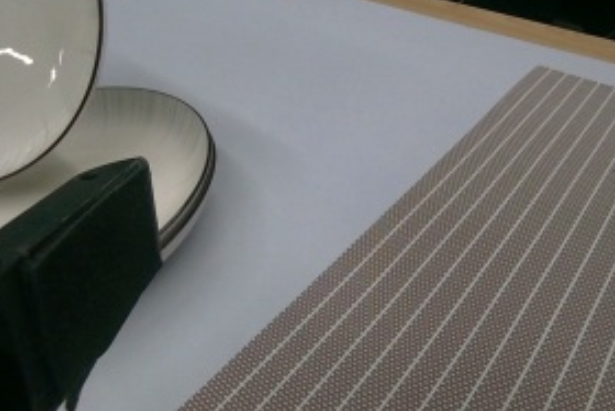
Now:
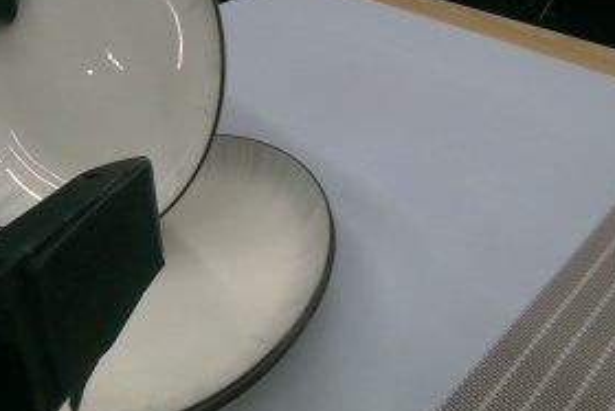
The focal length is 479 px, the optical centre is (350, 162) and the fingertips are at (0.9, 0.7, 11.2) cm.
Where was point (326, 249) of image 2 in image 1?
[202, 169]
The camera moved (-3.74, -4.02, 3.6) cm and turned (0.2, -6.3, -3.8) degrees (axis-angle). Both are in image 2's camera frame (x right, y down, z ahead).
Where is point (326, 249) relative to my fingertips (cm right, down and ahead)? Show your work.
Match in image 1: (202, 169)
Lens distortion: small
With the camera's turn undone = (202, 169) rotated by (-0.2, 6.3, 3.8) degrees = (258, 163)
Parallax in y = 163 − 249 = -86 px
Pixels from centre = 163 − 162 = 1 px
Depth = (focal length × move down − pixels from centre × move ahead) / parallax = (479 × (-4.02) − 1 × 3.6) / (-86) = (-1925.58 − 3.6) / (-86) = -1929.18 / (-86) = 22.4 cm
Right of the camera = (x − centre x) × depth / focal length = (326 − 350) × 22.4 / 479 = -1.1 cm
Down from the camera = (y − centre y) × depth / focal length = (249 − 162) × 22.4 / 479 = 4.1 cm
Offset = (right, down, depth) − fingertips = (-1.1, 4.1, 22.4) − (0.9, 0.7, 11.2) = (-2.0, 3.4, 11.2) cm
If I closed now, would that point be between the fingertips? no
